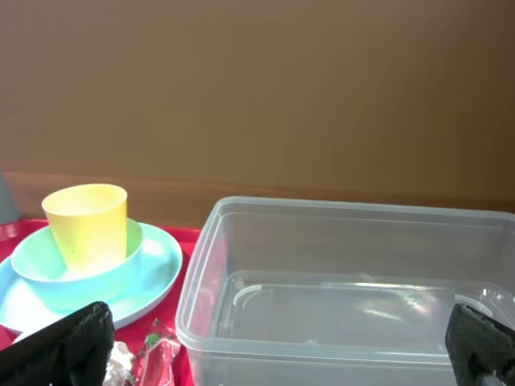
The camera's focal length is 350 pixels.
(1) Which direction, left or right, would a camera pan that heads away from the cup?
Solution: right
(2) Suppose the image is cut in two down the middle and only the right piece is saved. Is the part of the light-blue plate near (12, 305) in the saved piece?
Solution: no
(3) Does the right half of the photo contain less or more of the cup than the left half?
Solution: less
